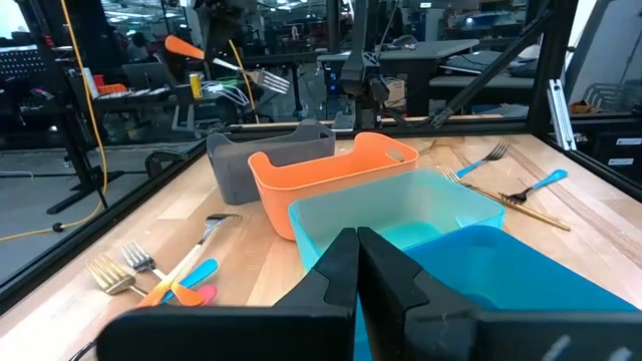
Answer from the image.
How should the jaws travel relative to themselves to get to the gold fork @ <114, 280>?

233 mm left; 158 mm down; 189 mm forward

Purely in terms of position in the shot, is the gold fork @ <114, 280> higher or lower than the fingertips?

Lower

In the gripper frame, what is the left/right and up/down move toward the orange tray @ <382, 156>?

73 mm right; 69 mm down

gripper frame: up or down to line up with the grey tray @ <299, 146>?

Down

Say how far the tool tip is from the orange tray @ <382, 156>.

Roughly 372 mm

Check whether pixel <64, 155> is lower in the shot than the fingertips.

No

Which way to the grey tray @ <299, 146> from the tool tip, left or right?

Left

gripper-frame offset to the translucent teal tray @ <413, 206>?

101 mm right; 110 mm down; 277 mm forward

